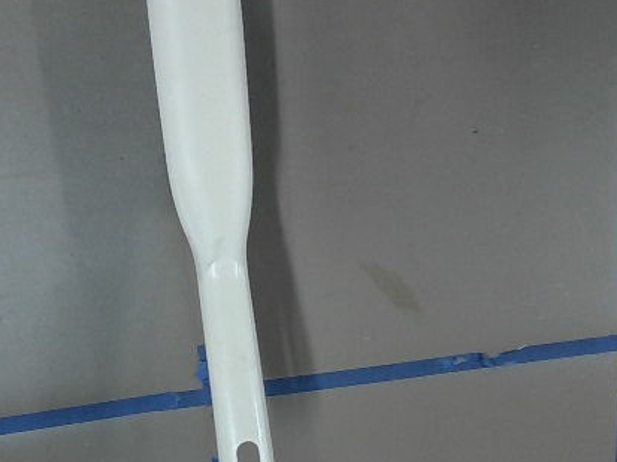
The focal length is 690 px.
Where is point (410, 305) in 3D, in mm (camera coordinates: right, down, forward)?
(56, 42, 390)

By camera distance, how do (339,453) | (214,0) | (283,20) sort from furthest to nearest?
(339,453) > (283,20) > (214,0)

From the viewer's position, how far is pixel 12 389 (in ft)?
1.166

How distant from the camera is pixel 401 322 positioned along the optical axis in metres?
0.391

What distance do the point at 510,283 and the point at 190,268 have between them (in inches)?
7.03

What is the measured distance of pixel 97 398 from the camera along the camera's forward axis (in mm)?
365

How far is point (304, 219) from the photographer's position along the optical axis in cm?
36.9

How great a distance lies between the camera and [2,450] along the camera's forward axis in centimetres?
36.0

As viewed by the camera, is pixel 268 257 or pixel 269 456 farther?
pixel 268 257

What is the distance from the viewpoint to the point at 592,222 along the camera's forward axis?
0.401 metres

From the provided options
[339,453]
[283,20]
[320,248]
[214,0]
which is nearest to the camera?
[214,0]

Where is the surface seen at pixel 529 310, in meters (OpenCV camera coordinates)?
(0.125, 0.045, 0.404)

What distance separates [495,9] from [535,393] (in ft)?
0.709

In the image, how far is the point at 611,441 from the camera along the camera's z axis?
431mm

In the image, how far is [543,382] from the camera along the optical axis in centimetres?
41.4

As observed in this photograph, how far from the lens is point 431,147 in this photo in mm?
376

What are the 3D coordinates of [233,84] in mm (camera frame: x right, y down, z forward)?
(-32, -62, 299)

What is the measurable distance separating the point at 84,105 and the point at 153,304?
0.350 ft

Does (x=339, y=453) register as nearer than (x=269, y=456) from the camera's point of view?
No

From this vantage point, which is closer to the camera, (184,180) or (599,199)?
(184,180)

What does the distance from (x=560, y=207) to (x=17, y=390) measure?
1.023ft

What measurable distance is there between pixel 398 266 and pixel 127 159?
6.10 inches
